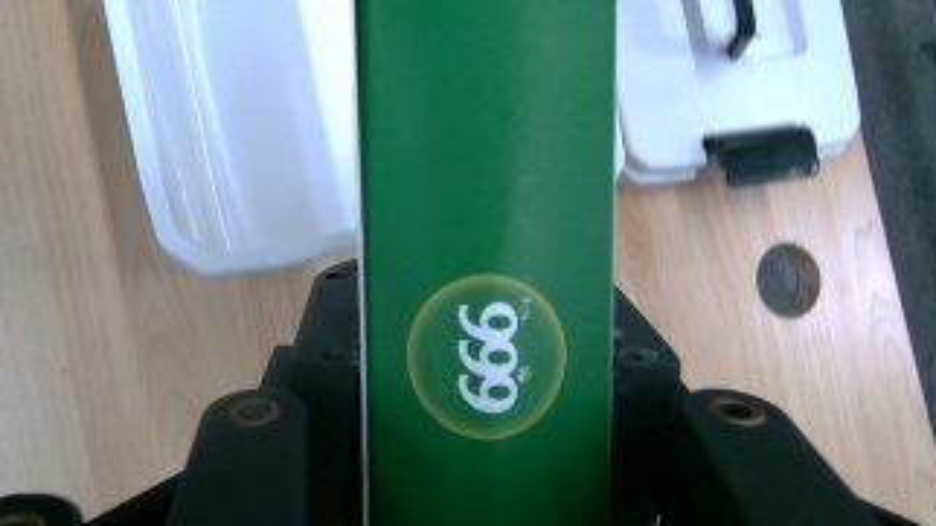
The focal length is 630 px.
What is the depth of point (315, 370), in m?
0.081
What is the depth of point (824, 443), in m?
0.409
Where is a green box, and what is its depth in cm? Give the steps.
Location: (486, 4)
Edges: (364, 278), (611, 278)
Span in pixels = 611 - 364 = 247 px
Real span: about 2.7 cm
Depth = focal length * real span / span in pixels = 630 * 2.7 / 247 = 6.9 cm
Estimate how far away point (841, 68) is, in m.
0.396
